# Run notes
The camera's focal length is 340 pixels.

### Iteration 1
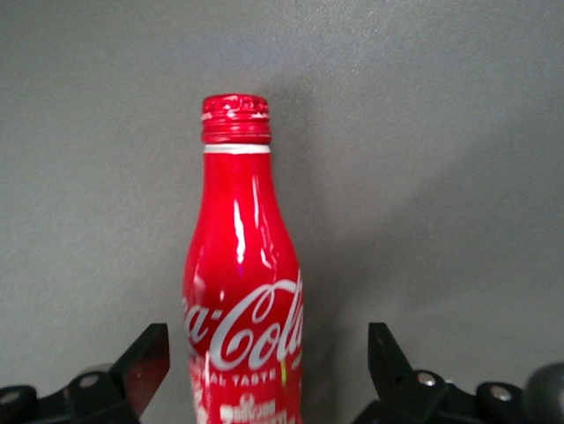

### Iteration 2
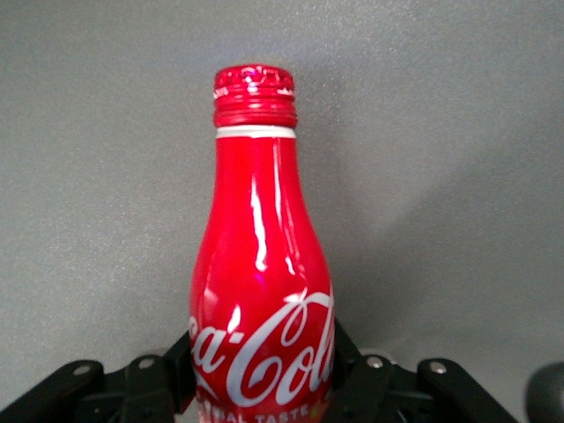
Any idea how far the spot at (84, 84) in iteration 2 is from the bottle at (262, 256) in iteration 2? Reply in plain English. Straight line: 11.4cm.
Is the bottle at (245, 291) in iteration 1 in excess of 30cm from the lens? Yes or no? No
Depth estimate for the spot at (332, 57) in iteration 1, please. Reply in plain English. Close to 15.7cm.
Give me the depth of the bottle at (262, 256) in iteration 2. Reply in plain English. Estimated at 10.3cm.
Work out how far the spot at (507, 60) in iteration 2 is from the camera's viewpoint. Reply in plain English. About 13.5cm.
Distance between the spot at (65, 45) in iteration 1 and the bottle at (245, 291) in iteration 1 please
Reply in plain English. The distance is about 14.7cm.
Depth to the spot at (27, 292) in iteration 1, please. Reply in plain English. The spot at (27, 292) in iteration 1 sits about 18.0cm away.
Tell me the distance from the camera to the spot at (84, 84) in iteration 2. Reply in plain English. I'd estimate 14.5cm.
